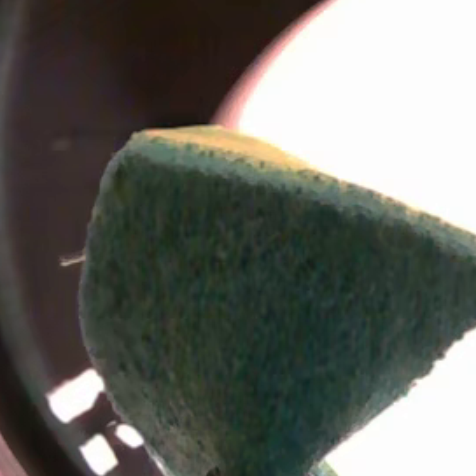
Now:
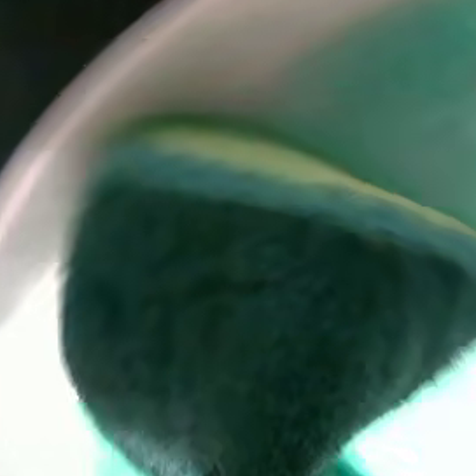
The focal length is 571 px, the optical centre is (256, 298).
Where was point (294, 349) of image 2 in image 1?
moved
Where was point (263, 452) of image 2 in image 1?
moved
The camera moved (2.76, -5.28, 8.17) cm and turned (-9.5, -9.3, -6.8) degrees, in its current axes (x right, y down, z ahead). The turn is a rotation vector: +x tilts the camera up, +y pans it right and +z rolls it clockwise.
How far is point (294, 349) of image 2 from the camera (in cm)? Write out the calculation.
In image 1: it moved, so can't triangulate
Depth by eye ≈ 8.2 cm
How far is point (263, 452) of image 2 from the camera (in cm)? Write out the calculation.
In image 1: it moved, so can't triangulate
Depth by eye ≈ 8.2 cm
